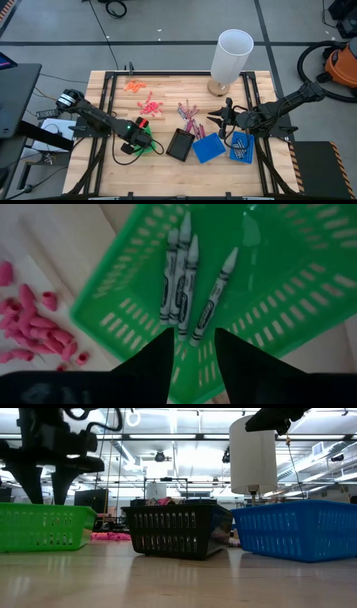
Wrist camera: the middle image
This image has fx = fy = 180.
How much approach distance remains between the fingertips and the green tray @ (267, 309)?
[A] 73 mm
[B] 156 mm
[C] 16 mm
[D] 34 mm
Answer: D
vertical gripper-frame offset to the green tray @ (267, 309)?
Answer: up by 4 mm
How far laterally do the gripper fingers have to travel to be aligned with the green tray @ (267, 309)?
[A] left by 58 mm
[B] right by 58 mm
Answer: B
